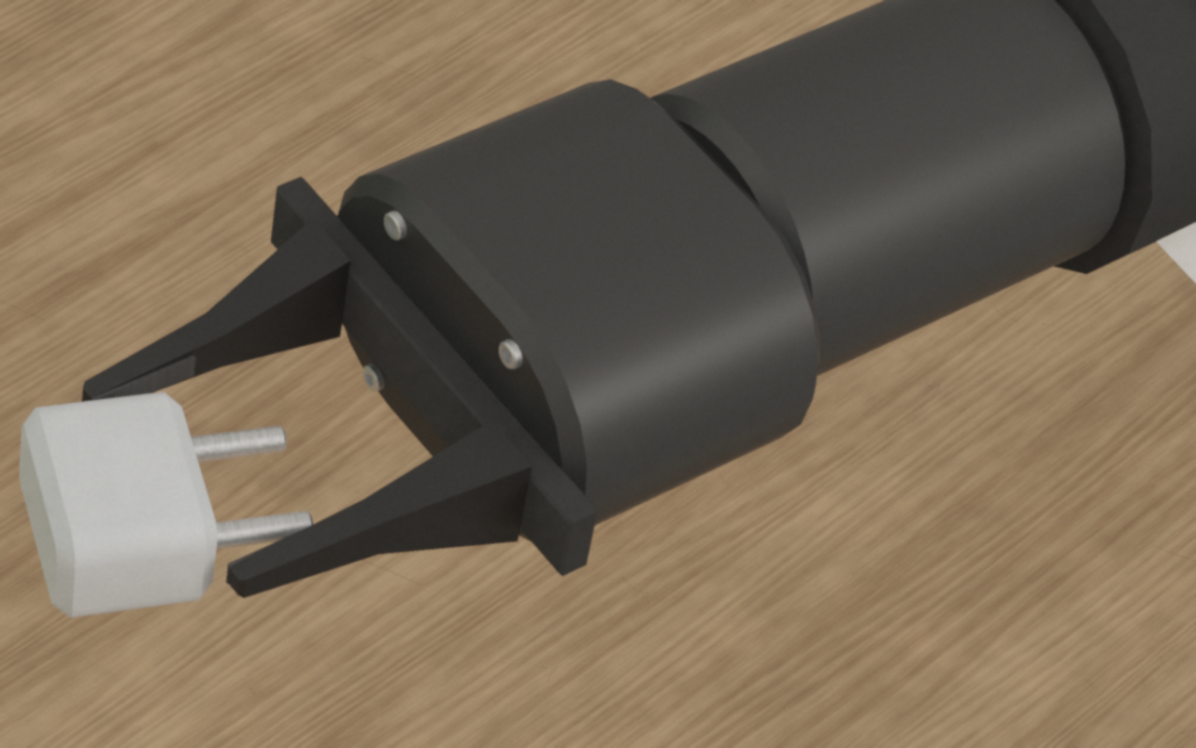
Given 0.3 metres, is the plug @ (133, 502) nearer the camera than that?
Options: Yes | No
No
farther from camera: the surface at (690, 618) or the surface at (1139, 201)?
Options: the surface at (1139, 201) | the surface at (690, 618)
the surface at (690, 618)
Would you say the surface at (106, 482) sits under 0.5 metres away from the camera?
Options: No | Yes
No
How far do you reckon the surface at (575, 405) is from the plug @ (133, 502)?
Options: 0.02 metres | 0.07 metres | 0.14 metres | 0.04 metres
0.07 metres
How far is it from the surface at (748, 303) over to the surface at (690, 618)?
Options: 1.66 metres | 1.13 metres
1.66 metres
How far from the camera would you say the surface at (575, 405) is?
Options: 3.27 metres | 0.70 metres | 0.33 metres | 1.52 metres
0.70 metres
Report the point-to-point distance between the surface at (724, 458) and the surface at (106, 482).
Options: 0.05 metres | 0.11 metres
0.11 metres
Estimate depth: the surface at (748, 303).
Options: 1.46 metres | 2.96 metres | 0.72 metres
0.72 metres
